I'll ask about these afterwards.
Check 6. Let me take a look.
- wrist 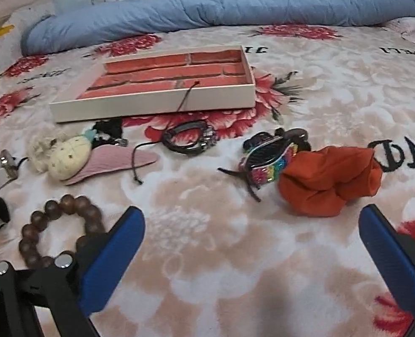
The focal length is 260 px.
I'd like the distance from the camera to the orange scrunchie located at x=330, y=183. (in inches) 6.5 inches, roughly.
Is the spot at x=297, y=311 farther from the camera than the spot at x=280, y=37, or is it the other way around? The spot at x=280, y=37, by depth.
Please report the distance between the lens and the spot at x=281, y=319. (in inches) 5.1 inches or so.
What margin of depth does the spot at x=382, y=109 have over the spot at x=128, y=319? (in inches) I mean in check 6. Close to 6.0 inches.
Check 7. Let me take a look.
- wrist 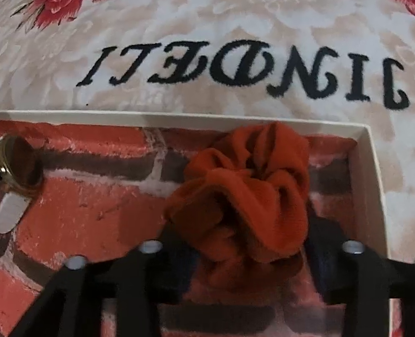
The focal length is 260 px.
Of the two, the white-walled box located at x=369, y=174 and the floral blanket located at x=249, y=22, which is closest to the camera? Should be the white-walled box.
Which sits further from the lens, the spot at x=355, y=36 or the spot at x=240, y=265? The more distant is the spot at x=355, y=36.
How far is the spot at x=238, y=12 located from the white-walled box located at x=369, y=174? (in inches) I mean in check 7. They're about 7.3 inches apart.
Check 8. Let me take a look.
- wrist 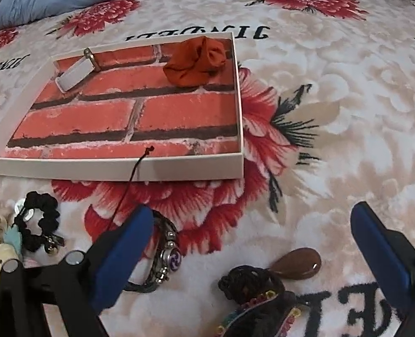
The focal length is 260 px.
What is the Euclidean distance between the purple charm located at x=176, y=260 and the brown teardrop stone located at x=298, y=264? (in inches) The distance is about 3.5 inches.
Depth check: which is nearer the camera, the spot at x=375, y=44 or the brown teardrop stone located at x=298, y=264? The closer one is the brown teardrop stone located at x=298, y=264.
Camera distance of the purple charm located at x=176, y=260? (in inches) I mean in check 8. Roughly 7.3 inches from the viewpoint.
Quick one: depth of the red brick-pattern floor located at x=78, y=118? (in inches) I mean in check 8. Its depth is about 11.9 inches.
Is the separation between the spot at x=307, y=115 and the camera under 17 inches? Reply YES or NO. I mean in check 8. YES
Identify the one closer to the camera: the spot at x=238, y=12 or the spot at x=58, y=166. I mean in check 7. That would be the spot at x=58, y=166.
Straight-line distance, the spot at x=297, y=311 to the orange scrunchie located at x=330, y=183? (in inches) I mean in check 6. 3.5 inches or so.
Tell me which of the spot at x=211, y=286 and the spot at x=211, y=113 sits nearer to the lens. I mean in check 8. The nearer one is the spot at x=211, y=286.
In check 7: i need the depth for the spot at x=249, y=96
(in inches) It's about 6.6 inches away.
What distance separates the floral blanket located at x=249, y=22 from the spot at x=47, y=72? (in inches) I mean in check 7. Somewhere around 8.3 inches.
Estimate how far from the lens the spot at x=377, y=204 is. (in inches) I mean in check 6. The camera is 7.2 inches from the spot at x=377, y=204.
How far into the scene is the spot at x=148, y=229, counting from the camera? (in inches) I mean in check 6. Maybe 7.9 inches.
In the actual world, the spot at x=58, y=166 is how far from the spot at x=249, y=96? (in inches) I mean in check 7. approx 5.8 inches
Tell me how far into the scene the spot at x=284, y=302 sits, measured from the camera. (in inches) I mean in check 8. 5.6 inches, roughly.
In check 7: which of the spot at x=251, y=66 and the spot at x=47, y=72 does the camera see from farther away The spot at x=47, y=72, by depth.
